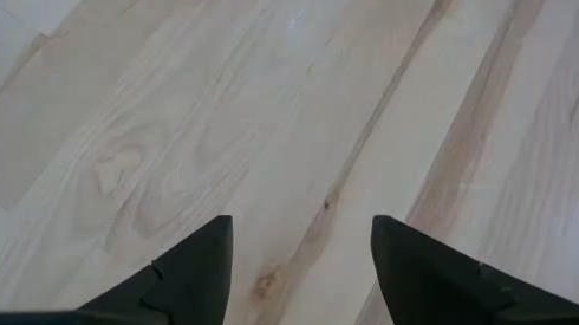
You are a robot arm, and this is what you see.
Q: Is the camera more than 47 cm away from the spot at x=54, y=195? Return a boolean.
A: false
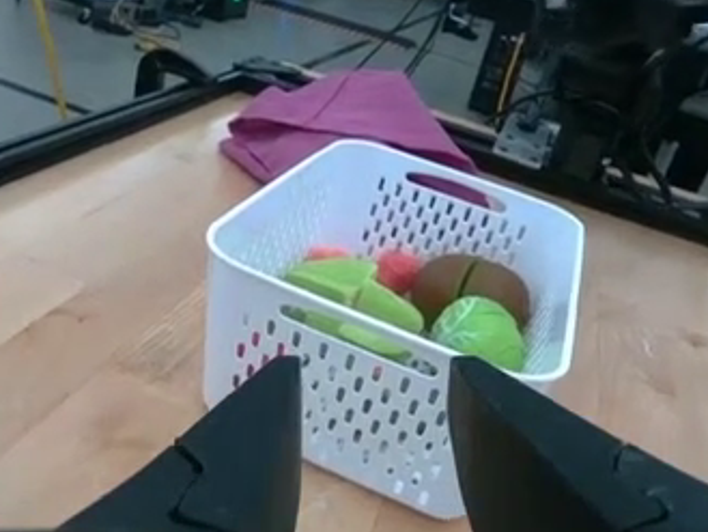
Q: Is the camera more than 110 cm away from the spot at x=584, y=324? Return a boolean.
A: false
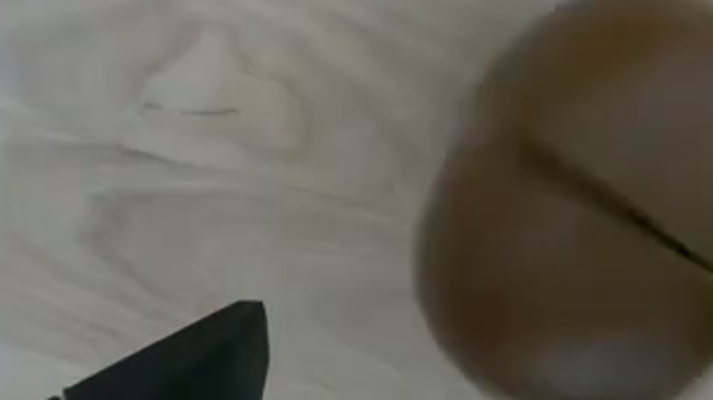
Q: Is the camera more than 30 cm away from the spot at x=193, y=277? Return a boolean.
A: false
